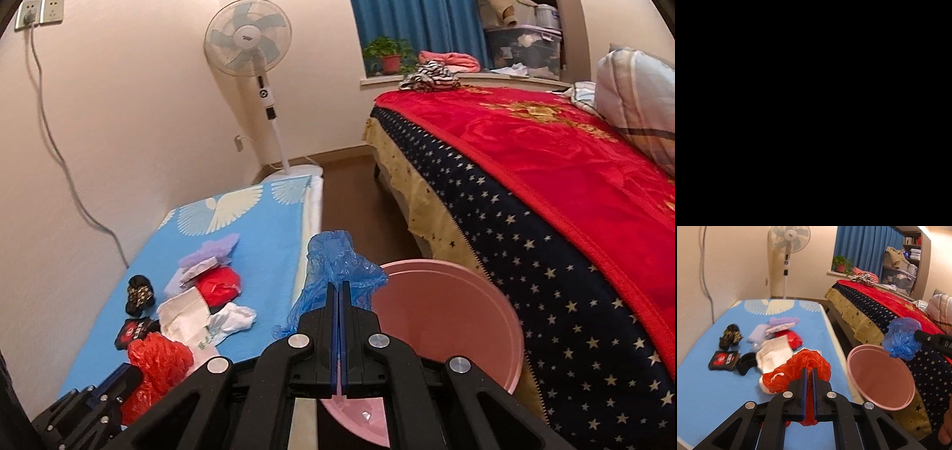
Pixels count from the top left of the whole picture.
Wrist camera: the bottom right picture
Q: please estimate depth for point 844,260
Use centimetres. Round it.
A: 156 cm.
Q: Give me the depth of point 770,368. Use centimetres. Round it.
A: 24 cm.
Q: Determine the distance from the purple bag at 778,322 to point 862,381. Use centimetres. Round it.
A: 40 cm.
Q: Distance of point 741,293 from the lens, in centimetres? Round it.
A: 61 cm.
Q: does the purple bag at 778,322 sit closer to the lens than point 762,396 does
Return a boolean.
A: False
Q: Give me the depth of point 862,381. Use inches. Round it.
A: 18 in.
